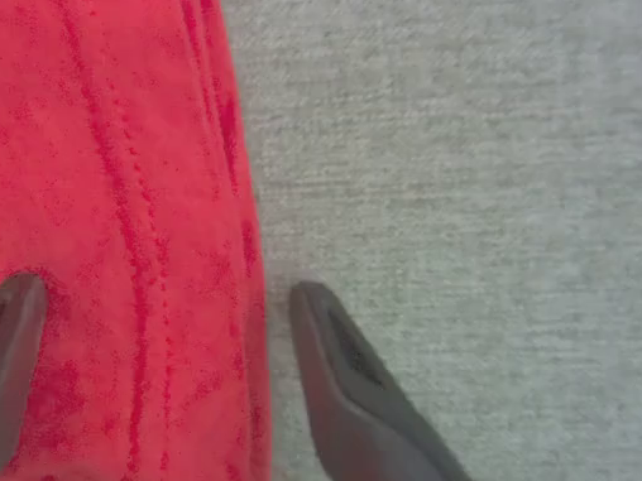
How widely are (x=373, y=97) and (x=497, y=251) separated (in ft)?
0.102

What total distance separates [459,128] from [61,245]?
0.066 m

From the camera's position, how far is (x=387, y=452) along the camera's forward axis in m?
0.077

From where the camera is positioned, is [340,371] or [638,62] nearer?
[340,371]

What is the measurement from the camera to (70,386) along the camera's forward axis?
0.330ft

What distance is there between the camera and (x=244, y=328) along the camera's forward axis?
103 mm

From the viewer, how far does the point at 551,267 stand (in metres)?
0.110

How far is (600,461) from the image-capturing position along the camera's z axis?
4.48 inches

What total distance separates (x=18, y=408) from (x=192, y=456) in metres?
0.033

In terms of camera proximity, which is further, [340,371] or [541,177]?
[541,177]

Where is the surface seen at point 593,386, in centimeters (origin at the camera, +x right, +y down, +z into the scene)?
(4.1, 2.3, 11.3)

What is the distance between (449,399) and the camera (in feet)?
0.363

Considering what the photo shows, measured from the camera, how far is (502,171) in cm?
10.8

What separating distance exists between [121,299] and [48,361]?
0.058ft

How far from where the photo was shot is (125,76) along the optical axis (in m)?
0.092

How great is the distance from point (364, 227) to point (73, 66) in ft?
0.174

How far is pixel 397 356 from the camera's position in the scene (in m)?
0.109

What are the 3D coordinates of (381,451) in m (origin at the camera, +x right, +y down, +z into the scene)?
(0.007, 0.024, 0.077)

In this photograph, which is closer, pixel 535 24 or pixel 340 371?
pixel 340 371

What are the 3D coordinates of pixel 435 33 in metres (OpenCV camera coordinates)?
(0.017, -0.032, 0.105)
